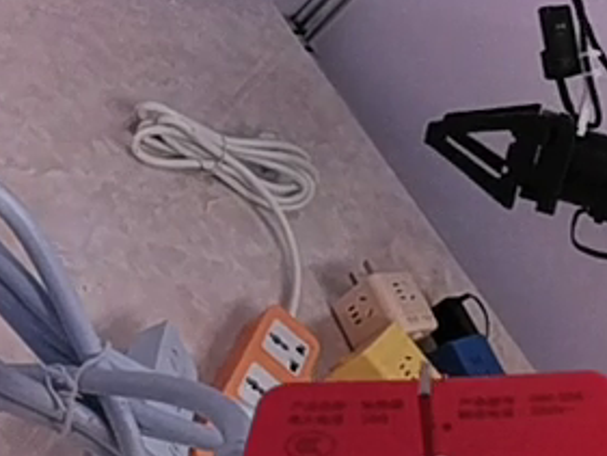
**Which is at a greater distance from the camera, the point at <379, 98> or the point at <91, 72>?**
point at <379, 98>

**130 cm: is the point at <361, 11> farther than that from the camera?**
No.

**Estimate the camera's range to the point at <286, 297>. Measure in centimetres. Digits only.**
61.6

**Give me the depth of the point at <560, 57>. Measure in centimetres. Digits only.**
51.5

